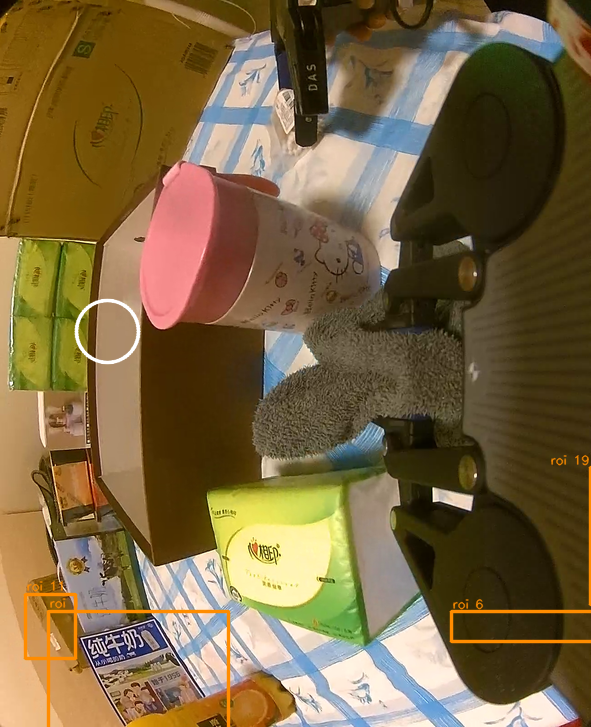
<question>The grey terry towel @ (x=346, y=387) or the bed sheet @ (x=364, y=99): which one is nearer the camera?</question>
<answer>The grey terry towel</answer>
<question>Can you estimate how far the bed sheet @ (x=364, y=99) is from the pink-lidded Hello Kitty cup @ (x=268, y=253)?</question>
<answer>0.200 meters</answer>
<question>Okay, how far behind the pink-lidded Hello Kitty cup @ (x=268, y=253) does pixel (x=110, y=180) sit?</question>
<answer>0.261 meters</answer>
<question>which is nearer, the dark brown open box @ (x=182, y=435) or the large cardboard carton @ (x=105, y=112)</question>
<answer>The dark brown open box</answer>
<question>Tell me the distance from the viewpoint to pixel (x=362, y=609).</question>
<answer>0.142 meters</answer>
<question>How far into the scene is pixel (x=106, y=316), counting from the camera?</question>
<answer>0.421 meters</answer>
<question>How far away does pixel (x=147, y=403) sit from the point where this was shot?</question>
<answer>0.234 meters</answer>
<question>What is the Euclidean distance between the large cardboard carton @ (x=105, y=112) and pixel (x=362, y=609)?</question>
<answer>0.628 meters</answer>
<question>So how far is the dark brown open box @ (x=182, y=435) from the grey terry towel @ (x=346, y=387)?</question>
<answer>0.168 meters</answer>
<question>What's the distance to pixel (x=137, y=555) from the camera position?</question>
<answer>0.669 meters</answer>
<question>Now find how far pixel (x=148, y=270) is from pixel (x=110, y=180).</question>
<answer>0.392 meters</answer>
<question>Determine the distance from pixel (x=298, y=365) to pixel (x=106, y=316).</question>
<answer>0.305 meters</answer>
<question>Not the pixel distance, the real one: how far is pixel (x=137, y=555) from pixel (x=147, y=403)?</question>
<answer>0.652 meters</answer>
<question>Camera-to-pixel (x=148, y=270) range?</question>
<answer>0.185 meters</answer>
